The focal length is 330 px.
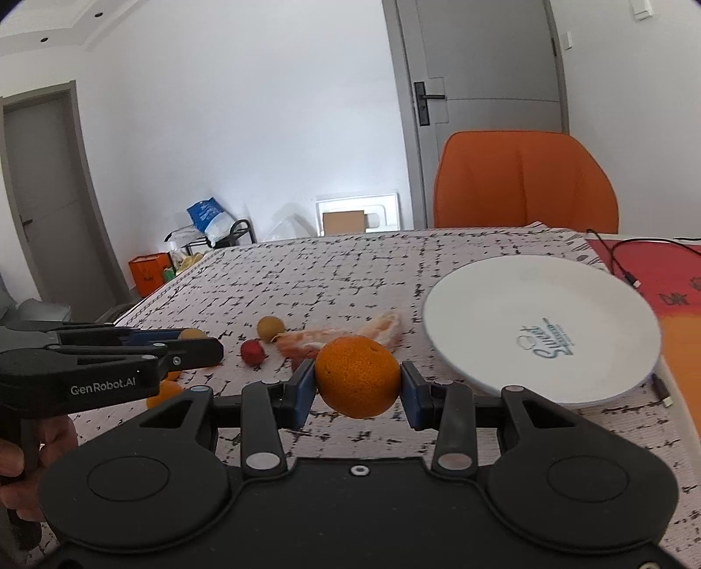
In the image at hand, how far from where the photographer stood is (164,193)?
78.26 inches

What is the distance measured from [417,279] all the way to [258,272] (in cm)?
24.4

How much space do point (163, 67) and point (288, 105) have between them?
1057mm

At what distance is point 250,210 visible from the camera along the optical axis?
1.933 metres

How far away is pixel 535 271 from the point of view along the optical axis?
11.79 inches

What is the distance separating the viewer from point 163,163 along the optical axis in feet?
6.154

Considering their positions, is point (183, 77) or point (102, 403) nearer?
point (102, 403)

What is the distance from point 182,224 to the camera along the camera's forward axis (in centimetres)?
208.9

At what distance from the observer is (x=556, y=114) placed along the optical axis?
1.269 m

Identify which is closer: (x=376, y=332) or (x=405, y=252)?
(x=376, y=332)

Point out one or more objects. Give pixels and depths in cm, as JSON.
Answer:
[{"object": "white plate", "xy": [570, 289], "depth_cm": 27.4}, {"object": "mandarin", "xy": [357, 377], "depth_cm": 11.9}, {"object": "patterned tablecloth", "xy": [351, 272], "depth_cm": 42.4}]

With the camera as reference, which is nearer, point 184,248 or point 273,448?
point 273,448

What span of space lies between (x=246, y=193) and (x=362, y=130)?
2.702 ft

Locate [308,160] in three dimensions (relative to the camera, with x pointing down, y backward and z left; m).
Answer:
(-0.719, -1.712, 0.292)

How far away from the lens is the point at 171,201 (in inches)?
79.28

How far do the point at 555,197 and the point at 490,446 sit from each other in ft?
2.331

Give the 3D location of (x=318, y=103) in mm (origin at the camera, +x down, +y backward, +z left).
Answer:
(-995, -1538, 226)

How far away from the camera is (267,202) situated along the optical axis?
74.29 inches
